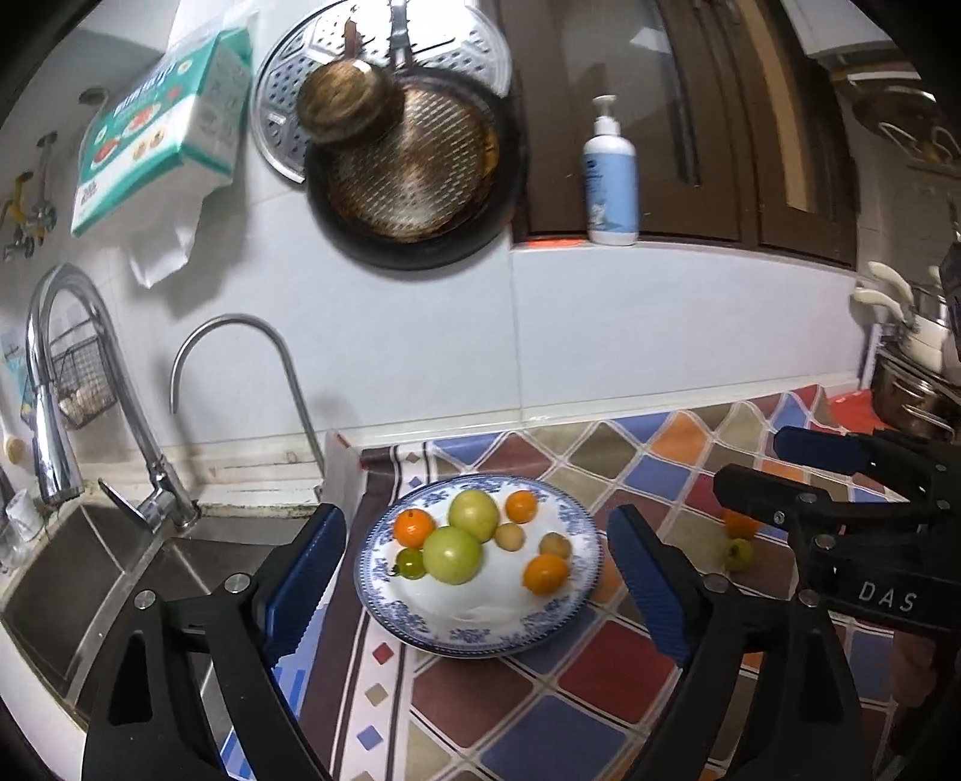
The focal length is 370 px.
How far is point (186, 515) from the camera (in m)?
0.393
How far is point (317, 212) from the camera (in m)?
0.313
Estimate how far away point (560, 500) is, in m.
0.362
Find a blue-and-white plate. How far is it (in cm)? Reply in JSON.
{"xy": [485, 616], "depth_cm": 25.5}
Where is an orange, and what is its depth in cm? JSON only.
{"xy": [548, 571], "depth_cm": 26.5}
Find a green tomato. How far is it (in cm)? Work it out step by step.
Pixel: (451, 554)
Opposite edges: (423, 545), (480, 566)
Span in pixels = √((480 - 423)² + (566 - 545)²) = 61 px
Physical span ≈ 4.9 cm
Depth = focal length · physical span / span in pixels = 370 · 4.9 / 61 = 29.7 cm
